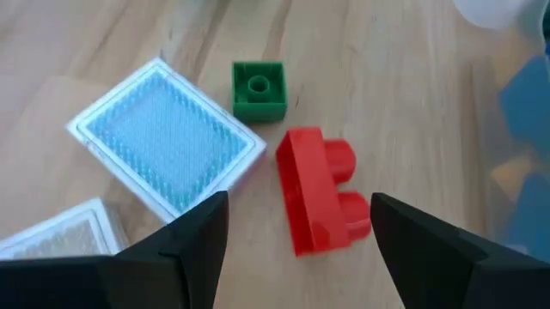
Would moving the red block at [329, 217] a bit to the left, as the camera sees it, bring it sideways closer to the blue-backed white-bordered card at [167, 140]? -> yes
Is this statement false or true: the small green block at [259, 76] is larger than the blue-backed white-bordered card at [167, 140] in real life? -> false
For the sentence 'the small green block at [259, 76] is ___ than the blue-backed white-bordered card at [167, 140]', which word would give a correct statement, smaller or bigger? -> smaller
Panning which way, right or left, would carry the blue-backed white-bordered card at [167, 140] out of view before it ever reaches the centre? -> right
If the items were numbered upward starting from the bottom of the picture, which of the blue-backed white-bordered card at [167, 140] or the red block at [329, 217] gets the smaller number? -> the red block
